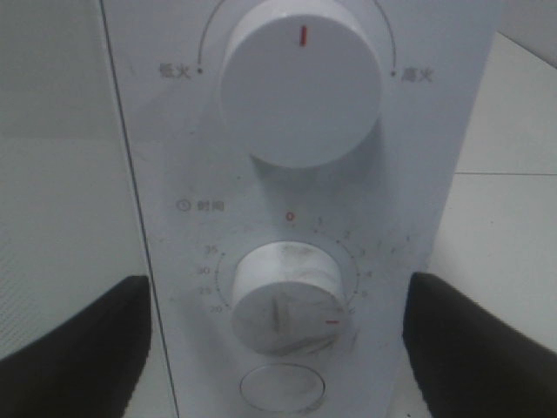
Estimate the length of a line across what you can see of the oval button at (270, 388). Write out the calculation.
Actual size ≈ 3.6 cm
Endpoints: (241, 388), (324, 388)
Size in pixels = 324 - 241 = 83 px
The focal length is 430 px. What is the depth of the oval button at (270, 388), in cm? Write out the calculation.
Depth = focal length * actual size / size in pixels = 430 * 3.6 / 83 = 18.7 cm
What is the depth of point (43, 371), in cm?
7.2
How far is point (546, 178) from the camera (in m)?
0.45
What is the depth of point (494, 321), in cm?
9.1
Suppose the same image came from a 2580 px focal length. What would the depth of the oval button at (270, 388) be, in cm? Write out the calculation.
Depth = focal length * actual size / size in pixels = 2580 * 3.6 / 83 = 111.9 cm
